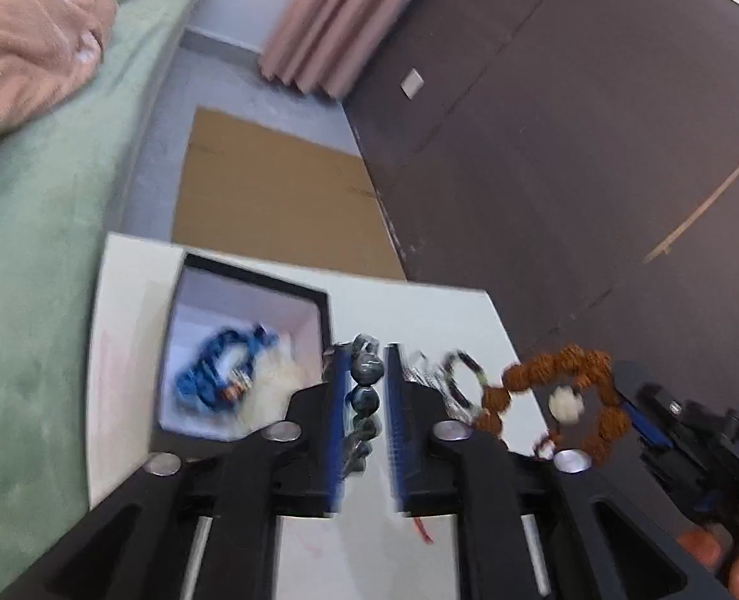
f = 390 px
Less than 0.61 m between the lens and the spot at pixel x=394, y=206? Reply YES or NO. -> NO
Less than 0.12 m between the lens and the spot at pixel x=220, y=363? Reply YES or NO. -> NO
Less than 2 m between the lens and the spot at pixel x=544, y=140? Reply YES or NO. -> YES
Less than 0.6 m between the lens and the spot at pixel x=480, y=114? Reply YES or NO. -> NO
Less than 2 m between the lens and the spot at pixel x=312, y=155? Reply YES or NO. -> YES
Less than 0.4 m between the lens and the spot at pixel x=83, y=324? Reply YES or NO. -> YES
